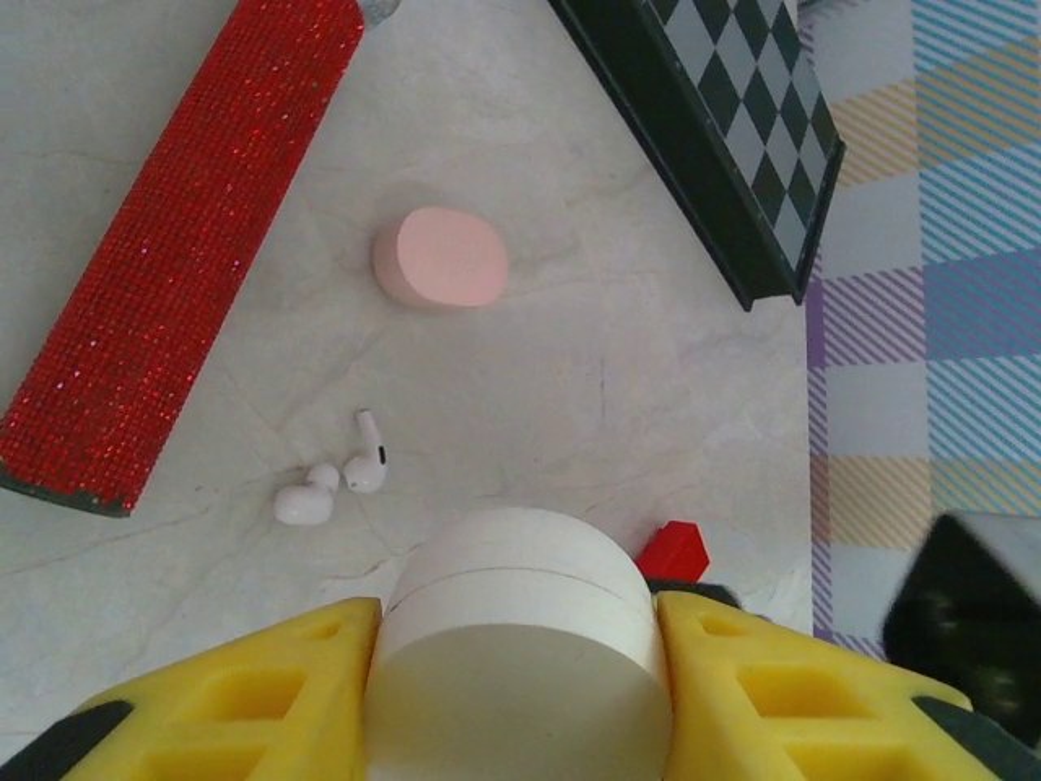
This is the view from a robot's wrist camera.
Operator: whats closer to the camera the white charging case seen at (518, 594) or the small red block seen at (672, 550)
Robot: white charging case
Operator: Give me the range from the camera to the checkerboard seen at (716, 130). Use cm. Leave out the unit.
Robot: 39.0
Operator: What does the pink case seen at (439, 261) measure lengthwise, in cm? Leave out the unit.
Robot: 6.1
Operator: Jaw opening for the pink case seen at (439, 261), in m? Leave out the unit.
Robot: 0.042
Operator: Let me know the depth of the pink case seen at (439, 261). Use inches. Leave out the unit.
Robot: 10.3
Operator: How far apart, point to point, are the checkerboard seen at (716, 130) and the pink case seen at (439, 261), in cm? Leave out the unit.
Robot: 22.8
